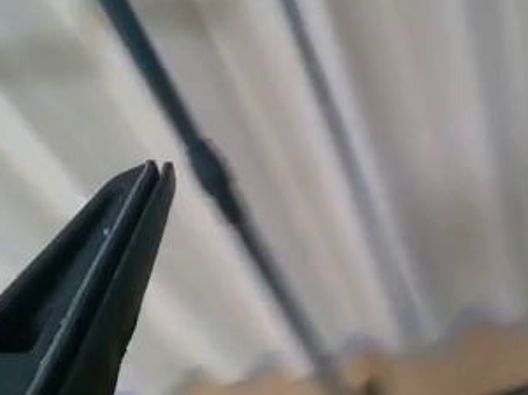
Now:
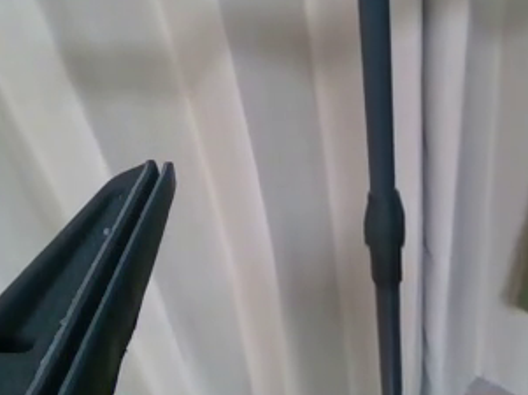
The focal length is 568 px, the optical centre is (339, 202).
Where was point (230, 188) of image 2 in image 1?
[166, 149]
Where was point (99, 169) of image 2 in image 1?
[41, 148]
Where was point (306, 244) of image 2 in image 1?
[253, 191]
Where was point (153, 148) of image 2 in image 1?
[86, 123]
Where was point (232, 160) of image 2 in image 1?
[155, 124]
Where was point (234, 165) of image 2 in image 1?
[159, 129]
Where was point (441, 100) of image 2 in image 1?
[325, 41]
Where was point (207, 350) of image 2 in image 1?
[196, 294]
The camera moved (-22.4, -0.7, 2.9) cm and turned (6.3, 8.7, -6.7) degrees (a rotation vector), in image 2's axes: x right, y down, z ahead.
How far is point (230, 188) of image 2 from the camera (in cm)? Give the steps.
Same point in image 1: (166, 149)
Lens distortion: small
Corrected for the turn = (166, 149) rotated by (-6.3, -8.7, 6.7) degrees = (72, 184)
Disparity in x = 72 − 230 = -158 px
Pixels from centre = 72 − 339 = -267 px
Depth = (focal length × move right − pixels from centre × move ahead) ÷ disparity = (568 × (-22.4) − (-267) × 2.9) ÷ (-158) = (-12723.2 − (-774.3)) ÷ (-158) = -11948.9 ÷ (-158) = 75.6 cm
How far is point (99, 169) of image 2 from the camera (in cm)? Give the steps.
Same point in image 1: (41, 148)
Lens distortion: small
Corrected for the turn = (41, 148) rotated by (-6.3, -8.7, 6.7) degrees = (-70, 166)
Disparity in x = -70 − 99 = -169 px
Pixels from centre = -70 − 339 = -409 px
Depth = (focal length × move right − pixels from centre × move ahead) ÷ disparity = (568 × (-22.4) − (-409) × 2.9) ÷ (-169) = (-12723.2 − (-1186.1)) ÷ (-169) = -11537.1 ÷ (-169) = 68.3 cm
